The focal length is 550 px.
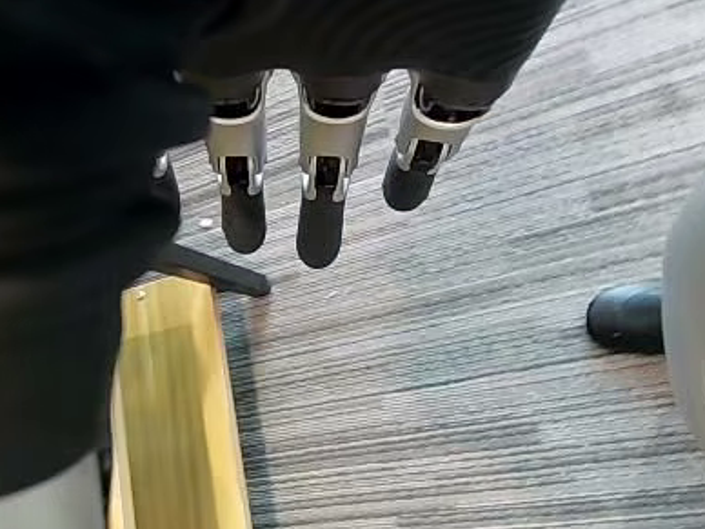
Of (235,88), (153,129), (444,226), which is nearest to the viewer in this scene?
(153,129)

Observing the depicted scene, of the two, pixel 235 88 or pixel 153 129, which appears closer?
pixel 153 129

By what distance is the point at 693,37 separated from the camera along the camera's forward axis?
0.57m

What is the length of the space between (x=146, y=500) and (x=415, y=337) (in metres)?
0.33

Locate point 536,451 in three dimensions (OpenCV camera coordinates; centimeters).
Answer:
(17.6, 18.1, 56.1)

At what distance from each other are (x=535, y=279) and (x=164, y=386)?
398mm

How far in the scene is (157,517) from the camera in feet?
1.78

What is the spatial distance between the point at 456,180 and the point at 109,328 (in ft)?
1.91

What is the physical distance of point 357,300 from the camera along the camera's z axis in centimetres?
63.2

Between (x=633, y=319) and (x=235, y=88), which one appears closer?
(x=235, y=88)

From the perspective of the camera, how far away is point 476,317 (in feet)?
1.94

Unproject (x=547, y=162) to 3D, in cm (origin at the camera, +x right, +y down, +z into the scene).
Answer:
(19.6, -10.4, 59.1)

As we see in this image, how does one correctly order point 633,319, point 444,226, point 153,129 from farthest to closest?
point 444,226 > point 633,319 > point 153,129

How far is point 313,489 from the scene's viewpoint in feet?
2.04

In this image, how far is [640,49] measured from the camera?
1.902 ft

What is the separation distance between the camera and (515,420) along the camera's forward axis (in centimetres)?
56.9

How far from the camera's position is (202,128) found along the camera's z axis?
6.0 cm

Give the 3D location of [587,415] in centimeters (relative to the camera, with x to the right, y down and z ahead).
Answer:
(21.9, 14.2, 55.2)

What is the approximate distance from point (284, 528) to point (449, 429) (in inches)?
8.86

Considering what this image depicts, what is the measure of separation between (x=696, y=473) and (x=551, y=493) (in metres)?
0.12

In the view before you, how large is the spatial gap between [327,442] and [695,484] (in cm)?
34.1

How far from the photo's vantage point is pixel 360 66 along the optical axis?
0.07 m
